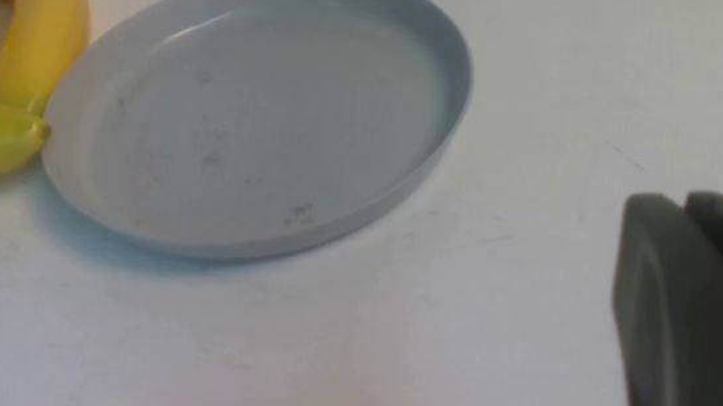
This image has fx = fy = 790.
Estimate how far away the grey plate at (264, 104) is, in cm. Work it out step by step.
True size ~ 18.7 cm
Edges: (44, 159), (471, 73)
Apparent size = sqrt((471 - 44)**2 + (159 - 73)**2) = 436 px
Depth = focal length * true size / apparent size = 790 * 18.7 / 436 = 33.9 cm
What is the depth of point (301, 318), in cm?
27.8
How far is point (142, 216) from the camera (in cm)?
31.8
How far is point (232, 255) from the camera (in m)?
0.293
